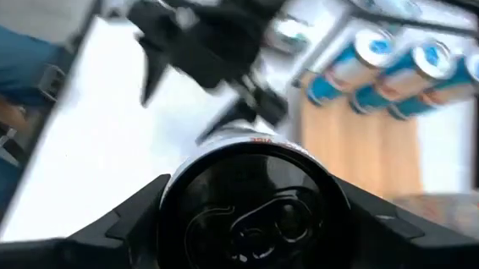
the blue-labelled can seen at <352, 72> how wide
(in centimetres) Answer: 5.0cm.
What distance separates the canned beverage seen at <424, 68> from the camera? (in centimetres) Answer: 31.6cm.
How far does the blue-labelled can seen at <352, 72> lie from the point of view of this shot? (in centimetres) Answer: 32.9cm.
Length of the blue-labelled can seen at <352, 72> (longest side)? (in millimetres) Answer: 127mm.
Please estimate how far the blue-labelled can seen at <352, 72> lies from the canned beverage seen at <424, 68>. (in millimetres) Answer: 79mm.
